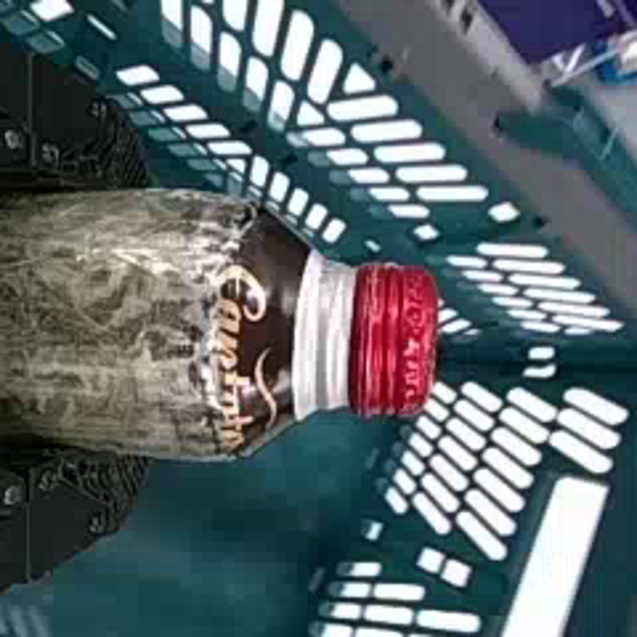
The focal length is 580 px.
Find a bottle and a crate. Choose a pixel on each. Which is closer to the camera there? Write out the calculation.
Bottle: pixel (123, 322), depth ~ 12.7 cm
Crate: pixel (526, 513), depth ~ 30.5 cm
Depths: 12.7 < 30.5
Closer: bottle
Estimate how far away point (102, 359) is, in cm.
12.8
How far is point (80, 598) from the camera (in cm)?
31.0
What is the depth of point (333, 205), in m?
0.305
